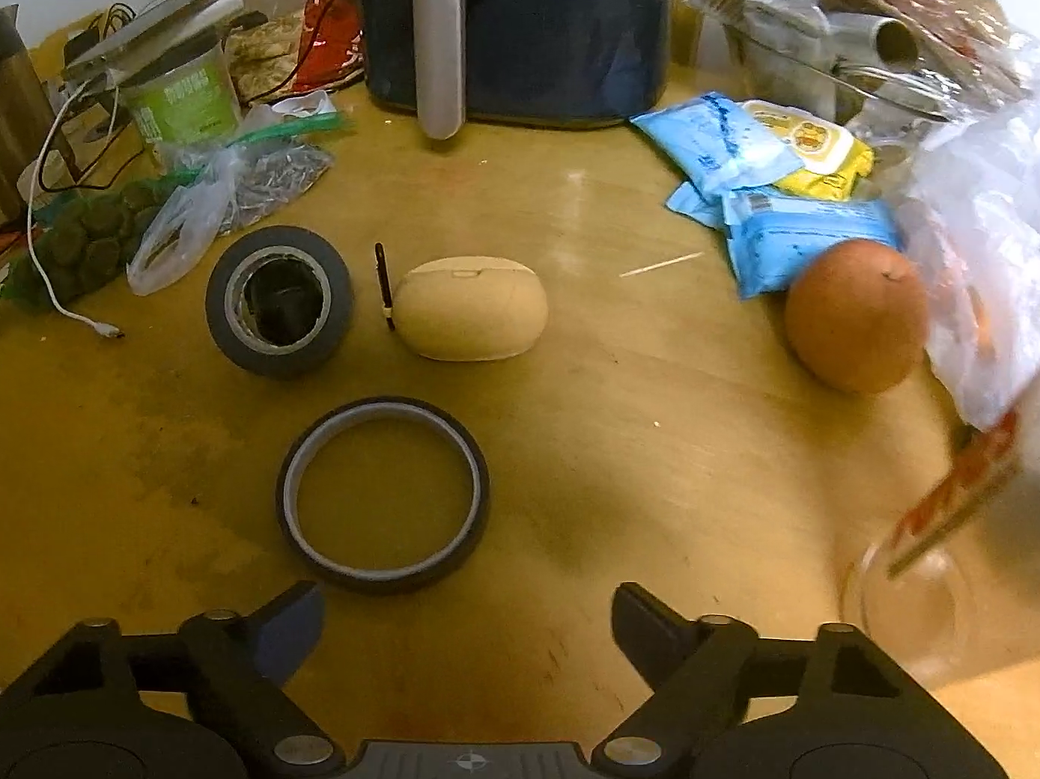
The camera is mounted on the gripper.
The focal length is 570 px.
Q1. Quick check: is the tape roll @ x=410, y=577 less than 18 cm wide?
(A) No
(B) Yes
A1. (B)

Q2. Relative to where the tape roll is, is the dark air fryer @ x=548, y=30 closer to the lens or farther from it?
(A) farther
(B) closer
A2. (A)

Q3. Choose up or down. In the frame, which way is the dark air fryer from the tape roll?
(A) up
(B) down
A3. (A)

